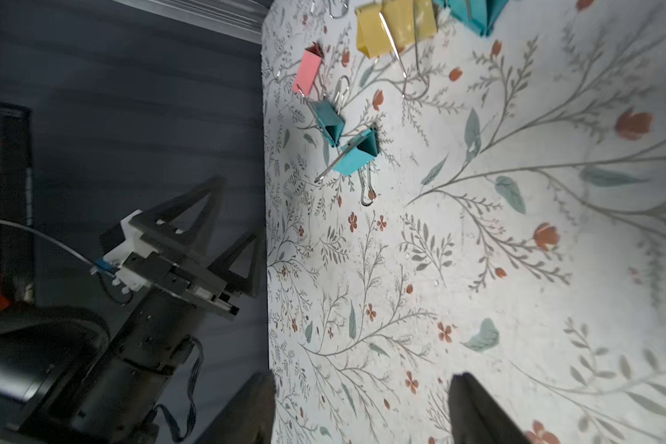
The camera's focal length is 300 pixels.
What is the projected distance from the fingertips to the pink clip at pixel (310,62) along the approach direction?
30.4 centimeters
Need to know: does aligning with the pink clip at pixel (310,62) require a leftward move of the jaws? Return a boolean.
true
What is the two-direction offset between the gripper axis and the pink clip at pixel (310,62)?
left by 6.2 centimeters, up by 8.2 centimeters
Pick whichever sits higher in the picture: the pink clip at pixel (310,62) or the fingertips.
the pink clip at pixel (310,62)
